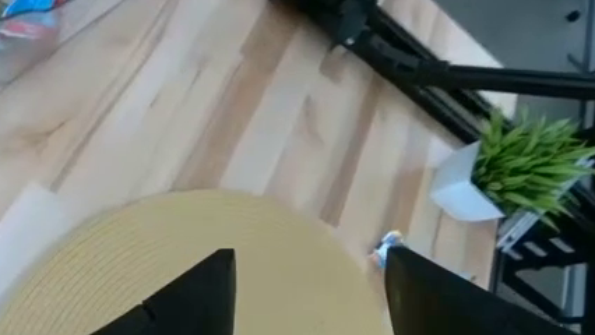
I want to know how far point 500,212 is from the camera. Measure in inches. 19.9 in
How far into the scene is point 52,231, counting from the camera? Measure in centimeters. 32.5 cm
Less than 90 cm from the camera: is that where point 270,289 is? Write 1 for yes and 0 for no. 1
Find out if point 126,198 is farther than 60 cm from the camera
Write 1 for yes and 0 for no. 0
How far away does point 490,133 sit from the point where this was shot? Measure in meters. 0.485 m
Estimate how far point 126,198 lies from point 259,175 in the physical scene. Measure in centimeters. 12.8 cm
